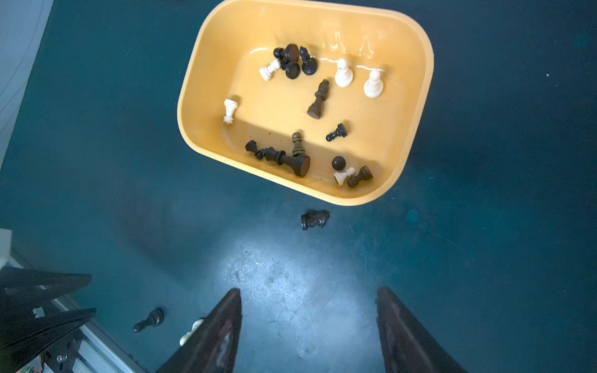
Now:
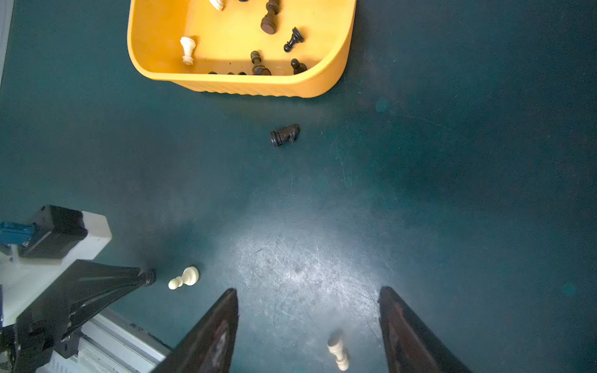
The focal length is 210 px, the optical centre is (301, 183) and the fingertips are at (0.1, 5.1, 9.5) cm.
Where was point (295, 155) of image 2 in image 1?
[321, 241]
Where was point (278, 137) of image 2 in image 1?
[308, 222]
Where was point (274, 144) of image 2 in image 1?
[303, 228]
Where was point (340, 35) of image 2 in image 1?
[394, 172]
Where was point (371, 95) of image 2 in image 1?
[403, 204]
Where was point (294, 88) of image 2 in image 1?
[335, 199]
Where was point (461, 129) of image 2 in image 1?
[484, 261]
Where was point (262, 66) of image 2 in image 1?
[303, 151]
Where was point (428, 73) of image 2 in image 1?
[461, 199]
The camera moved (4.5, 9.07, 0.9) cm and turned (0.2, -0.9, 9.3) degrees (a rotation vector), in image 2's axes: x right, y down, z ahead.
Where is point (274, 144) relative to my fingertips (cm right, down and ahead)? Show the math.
In image 1: (303, 228)
Lens distortion: small, but non-square pixels can throw off triangulation
Estimated depth ≈ 24.1 cm
Right of the camera ≈ -3.1 cm
Down from the camera ≈ -4.2 cm
From the fingertips = (right, down, depth) - fingertips = (-3.1, -4.2, 24.1) - (0.1, 5.1, 9.5) = (-3.2, -9.3, 14.6) cm
Between the fingers? no
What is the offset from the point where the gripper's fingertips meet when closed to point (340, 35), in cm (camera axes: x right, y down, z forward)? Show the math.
In image 1: (394, 172)
Lens distortion: small
With the camera's turn undone = (394, 172) rotated by (-0.2, 0.9, -9.3) degrees = (395, 157)
Disparity in y = 157 - 35 = 122 px
Pixels from centre = 157 - 183 = -26 px
Depth = (focal length × move down - pixels from centre × move ahead) / disparity = (210 × 9.07 - (-26) × 0.9) / 122 = (1904.7 - (-23.4)) / 122 = 1928.1 / 122 = 15.8 cm
Right of the camera ≈ 3.0 cm
Down from the camera ≈ -10.5 cm
From the fingertips = (right, down, depth) - fingertips = (3.0, -10.5, 15.8) - (0.1, 5.1, 9.5) = (2.9, -15.6, 6.3) cm
Between the fingers? no
